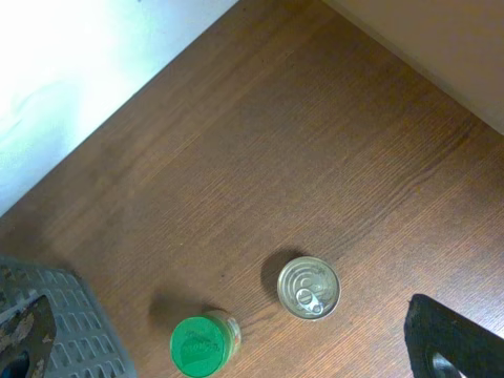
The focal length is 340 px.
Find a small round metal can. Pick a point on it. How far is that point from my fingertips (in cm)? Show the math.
Where the fingertips would meet: at (231, 312), depth ≈ 9.5 cm
Small round metal can: at (308, 288), depth ≈ 41.6 cm
Ahead = object depth − fingertip depth = 41.6 − 9.5 = 32.1 cm
Right of the fingertips ≈ 9.3 cm
Down from the fingertips ≈ 8.8 cm
Total distance = √(ahead² + right² + down²) = √(32.1² + 9.3² + 8.8²) = 34.6 cm
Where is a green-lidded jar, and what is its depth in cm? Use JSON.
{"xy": [202, 344], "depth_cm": 37.9}
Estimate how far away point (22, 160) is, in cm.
53.6
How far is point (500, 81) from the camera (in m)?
0.377
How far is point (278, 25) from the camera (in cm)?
55.4
